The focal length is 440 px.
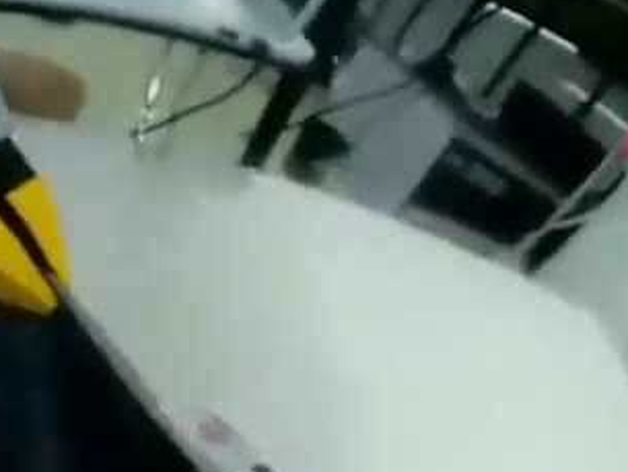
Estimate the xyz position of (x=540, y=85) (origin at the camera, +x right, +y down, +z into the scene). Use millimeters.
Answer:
(1977, -1393, 3332)

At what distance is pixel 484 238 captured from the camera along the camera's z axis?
2.334m

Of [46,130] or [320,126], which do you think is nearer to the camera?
[46,130]

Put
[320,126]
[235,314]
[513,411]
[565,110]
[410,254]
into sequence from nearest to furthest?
[235,314] < [513,411] < [410,254] < [320,126] < [565,110]

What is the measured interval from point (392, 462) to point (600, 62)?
3.872 metres

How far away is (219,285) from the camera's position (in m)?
0.266

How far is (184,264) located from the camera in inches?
10.35

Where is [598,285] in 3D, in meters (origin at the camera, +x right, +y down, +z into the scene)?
(1.580, 0.189, 2.058)

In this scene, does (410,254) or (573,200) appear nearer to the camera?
(410,254)

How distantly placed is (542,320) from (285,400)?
1.507 ft

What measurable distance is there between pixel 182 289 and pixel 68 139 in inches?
6.61

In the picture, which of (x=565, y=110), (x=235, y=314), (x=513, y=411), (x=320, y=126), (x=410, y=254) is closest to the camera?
(x=235, y=314)

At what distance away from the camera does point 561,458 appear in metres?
0.329

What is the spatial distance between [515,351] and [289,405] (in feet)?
1.002

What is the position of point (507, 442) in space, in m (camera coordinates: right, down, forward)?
(0.162, 0.157, 0.302)

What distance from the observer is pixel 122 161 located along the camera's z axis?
1.026ft

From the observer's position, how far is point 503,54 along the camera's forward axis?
12.051 feet

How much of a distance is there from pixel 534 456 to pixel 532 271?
240.5 centimetres

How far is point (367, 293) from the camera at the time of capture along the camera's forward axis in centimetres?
34.7

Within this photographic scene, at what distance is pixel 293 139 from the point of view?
7.123 ft

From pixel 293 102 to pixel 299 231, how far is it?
0.756 feet

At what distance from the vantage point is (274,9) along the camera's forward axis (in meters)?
0.317

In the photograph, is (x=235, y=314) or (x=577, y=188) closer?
(x=235, y=314)
